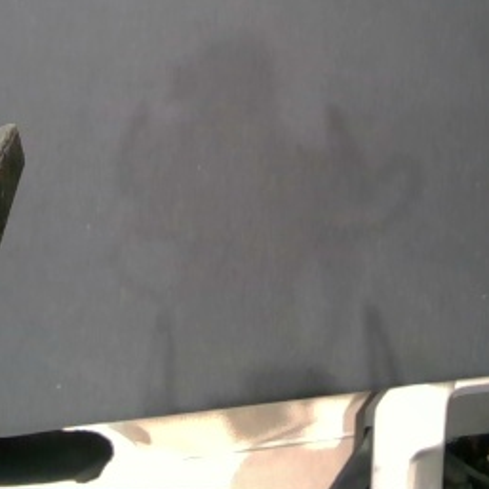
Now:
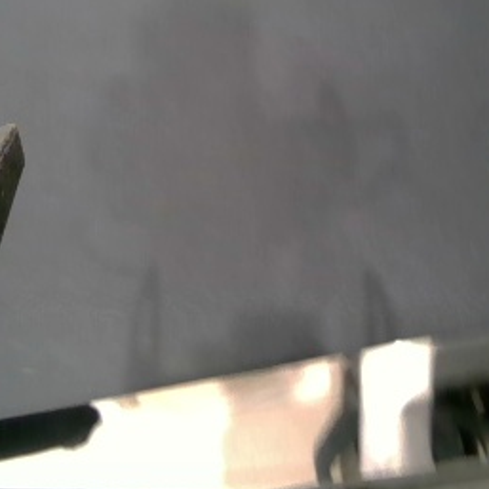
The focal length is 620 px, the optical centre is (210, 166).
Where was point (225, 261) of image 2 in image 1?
[246, 294]
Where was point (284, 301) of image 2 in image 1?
[301, 336]
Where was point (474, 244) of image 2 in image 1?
[486, 291]
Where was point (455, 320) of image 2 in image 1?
[466, 365]
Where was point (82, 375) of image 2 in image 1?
[107, 394]
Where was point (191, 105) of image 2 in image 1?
[221, 146]
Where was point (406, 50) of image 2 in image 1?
[425, 105]
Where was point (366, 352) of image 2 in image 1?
[378, 391]
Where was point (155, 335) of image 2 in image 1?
[175, 362]
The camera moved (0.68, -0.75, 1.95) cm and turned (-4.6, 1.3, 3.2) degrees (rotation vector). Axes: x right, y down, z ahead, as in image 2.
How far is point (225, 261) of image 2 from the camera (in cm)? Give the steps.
In image 1: (246, 294)
Lens distortion: small
Corrected for the turn = (246, 294) rotated by (4.6, -1.3, -3.2) degrees = (237, 241)
Parallax in y = 241 - 261 = -20 px
Pixels from centre = 241 - 166 = 75 px
Depth = (focal length * move down - pixels from centre * move ahead) / parallax = (620 * (-0.75) - 75 * 1.95) / (-20) = (-465 - 146.25) / (-20) = -611.25 / (-20) = 30.6 cm
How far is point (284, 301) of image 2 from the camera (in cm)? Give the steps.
In image 1: (301, 336)
Lens distortion: small
Corrected for the turn = (301, 336) rotated by (4.6, -1.3, -3.2) degrees = (293, 278)
Parallax in y = 278 - 301 = -23 px
Pixels from centre = 278 - 166 = 112 px
Depth = (focal length * move down - pixels from centre * move ahead) / parallax = (620 * (-0.75) - 112 * 1.95) / (-23) = (-465 - 218.4) / (-23) = -683.4 / (-23) = 29.7 cm
